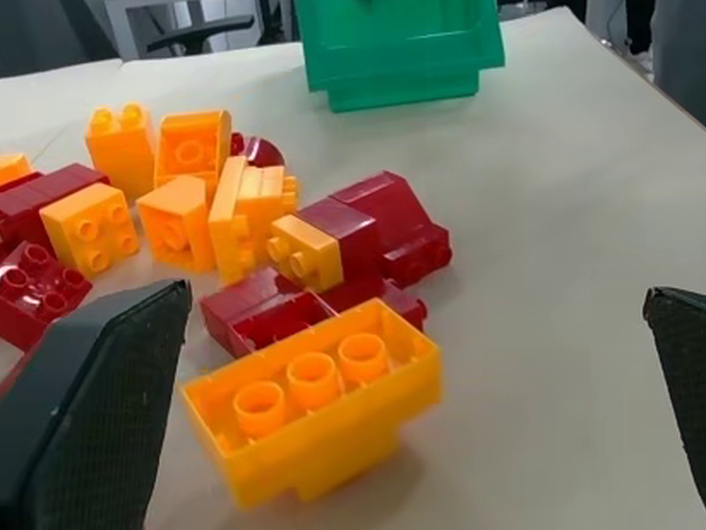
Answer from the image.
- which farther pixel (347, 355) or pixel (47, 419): pixel (347, 355)
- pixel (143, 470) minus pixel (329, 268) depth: -0.165 m
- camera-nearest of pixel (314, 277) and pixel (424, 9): pixel (314, 277)
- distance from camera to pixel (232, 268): 0.281 m
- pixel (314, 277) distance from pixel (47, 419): 0.186 m
